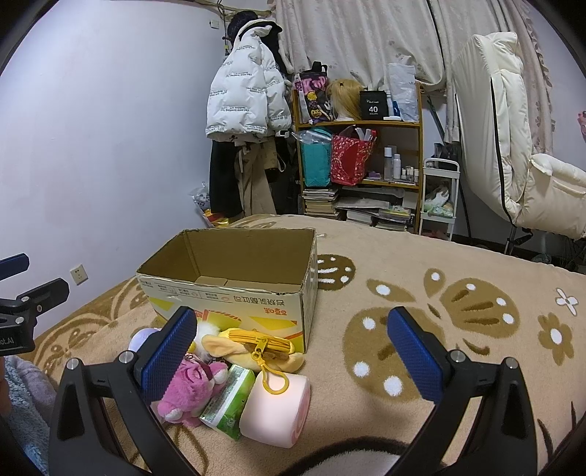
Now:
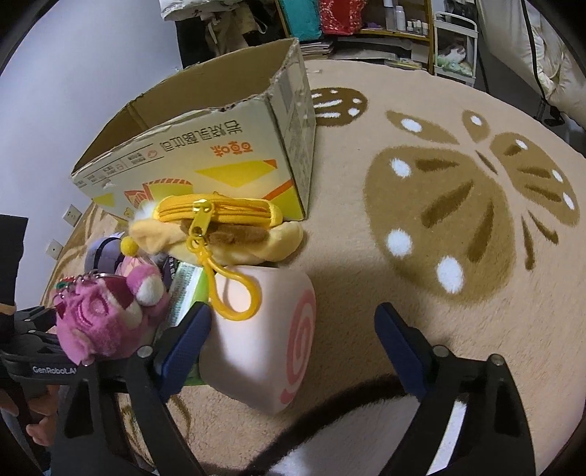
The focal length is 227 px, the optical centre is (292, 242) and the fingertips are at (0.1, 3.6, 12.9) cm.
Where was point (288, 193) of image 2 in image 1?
[299, 338]
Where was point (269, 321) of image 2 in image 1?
[292, 395]
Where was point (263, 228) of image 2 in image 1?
[286, 353]
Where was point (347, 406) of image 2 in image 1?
[325, 455]
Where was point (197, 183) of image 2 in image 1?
[245, 321]
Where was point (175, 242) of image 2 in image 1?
[237, 353]
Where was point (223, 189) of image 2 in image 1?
[261, 329]
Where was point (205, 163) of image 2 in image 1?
[257, 314]
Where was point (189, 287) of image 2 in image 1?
[240, 378]
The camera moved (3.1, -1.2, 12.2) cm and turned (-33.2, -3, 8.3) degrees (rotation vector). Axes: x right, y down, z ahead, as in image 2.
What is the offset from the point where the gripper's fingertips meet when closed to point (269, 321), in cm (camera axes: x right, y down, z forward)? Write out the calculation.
Match in image 1: (292, 395)
Lens distortion: too large to triangulate
Depth ≈ 9.1 cm
Right of the camera = (x − centre x) × depth / focal length = (269 − 292) × 9.1 / 227 = -0.9 cm
Down from the camera = (y − centre y) × depth / focal length = (321 − 242) × 9.1 / 227 = 3.2 cm
From the fingertips = (right, down, depth) − fingertips = (-0.9, 3.2, 9.1) − (0.1, 3.6, 12.9) = (-1.0, -0.4, -3.8) cm
Between the fingers? maybe
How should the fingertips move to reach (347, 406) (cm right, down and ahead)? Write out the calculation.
Match in image 1: (325, 455)
Lens distortion: too large to triangulate
Depth ≈ 11.1 cm
Right of the camera ≈ 3.4 cm
Down from the camera ≈ 10.2 cm
From the fingertips = (right, down, depth) − fingertips = (3.4, 10.2, 11.1) − (0.1, 3.6, 12.9) = (3.3, 6.6, -1.8) cm
Between the fingers? no
